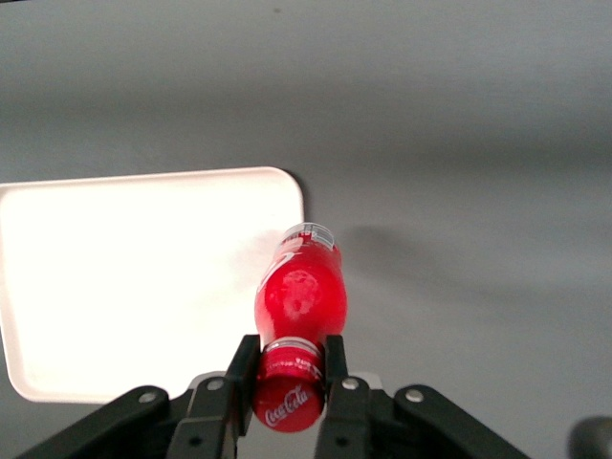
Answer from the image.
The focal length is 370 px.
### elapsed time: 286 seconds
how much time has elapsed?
286 seconds

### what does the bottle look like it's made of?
it looks like it's made of plastic.

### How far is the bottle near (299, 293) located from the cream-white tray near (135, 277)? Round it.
31 cm

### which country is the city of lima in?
peru

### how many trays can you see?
just one

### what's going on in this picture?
a black robot gripper is at a small red coca-cola bottle, next to a pale tray on a grey surface.

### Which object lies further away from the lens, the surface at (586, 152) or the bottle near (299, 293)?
the surface at (586, 152)

